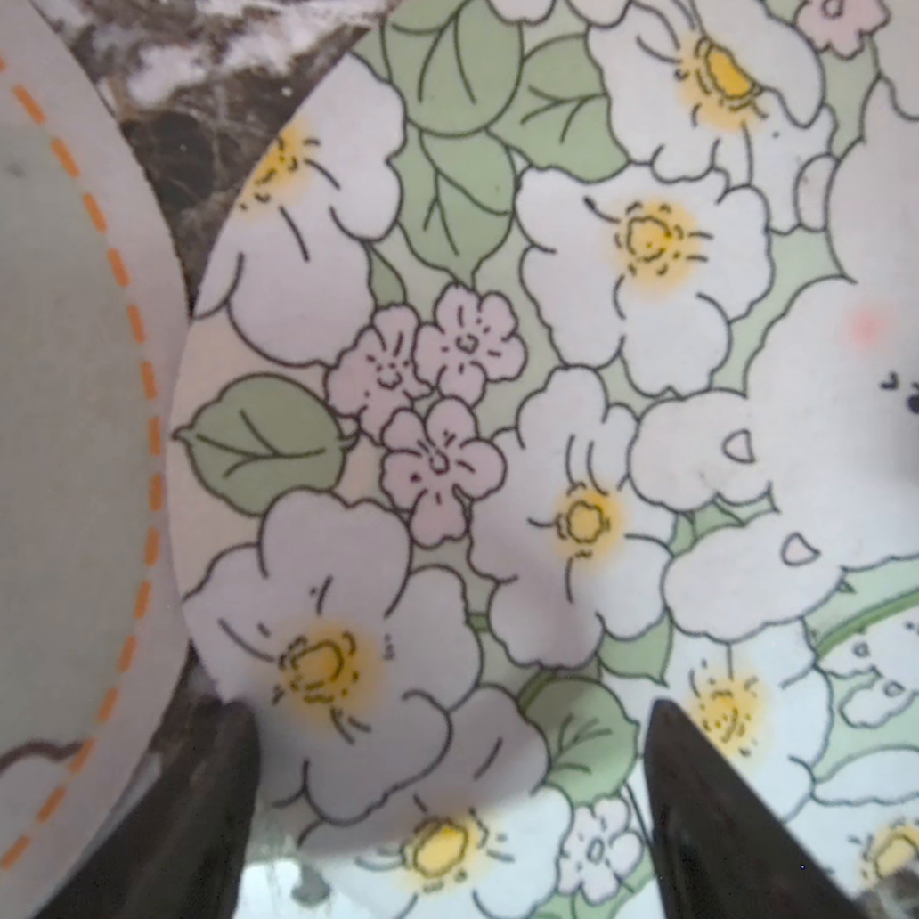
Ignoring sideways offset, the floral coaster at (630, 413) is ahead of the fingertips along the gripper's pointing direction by 3.0 centimeters.
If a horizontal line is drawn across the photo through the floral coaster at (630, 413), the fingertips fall below it.
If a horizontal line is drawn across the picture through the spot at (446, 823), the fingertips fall above it.
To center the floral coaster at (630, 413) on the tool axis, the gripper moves 3.1 centimeters to the right and 3.7 centimeters up.
